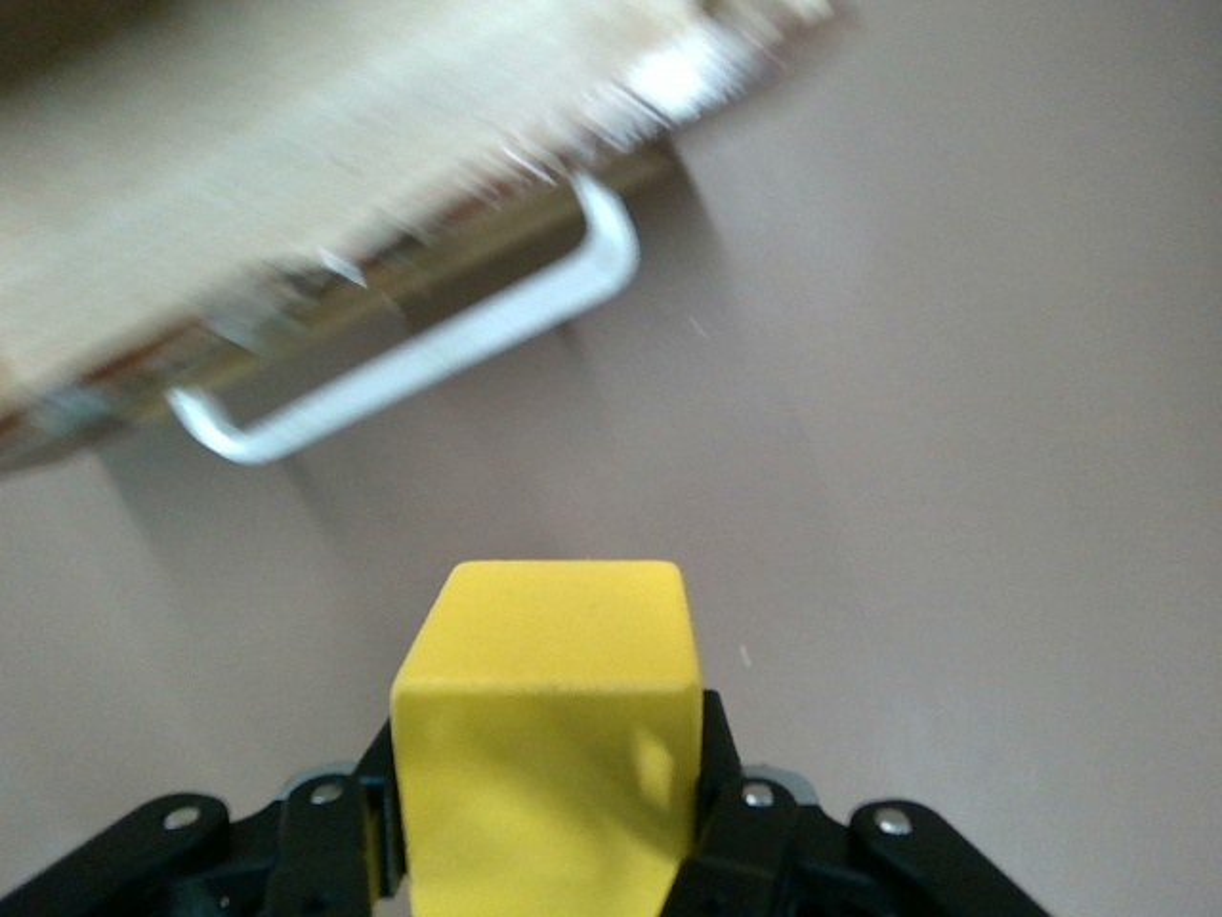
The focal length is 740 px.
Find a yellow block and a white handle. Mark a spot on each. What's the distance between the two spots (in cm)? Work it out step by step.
Yellow block: at (545, 696), depth: about 11.6 cm
White handle: at (548, 297), depth: about 25.4 cm
Difference in the image plane: about 9.4 cm
Depth difference = 25.4 - 11.6 = 13.8 cm
Total distance = sqrt(difference in the image plane^2 + depth difference^2) = sqrt(9.4^2 + 13.8^2) = 16.7 cm
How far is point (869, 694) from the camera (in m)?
0.429
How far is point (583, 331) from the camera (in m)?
0.401
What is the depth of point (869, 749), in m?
0.434
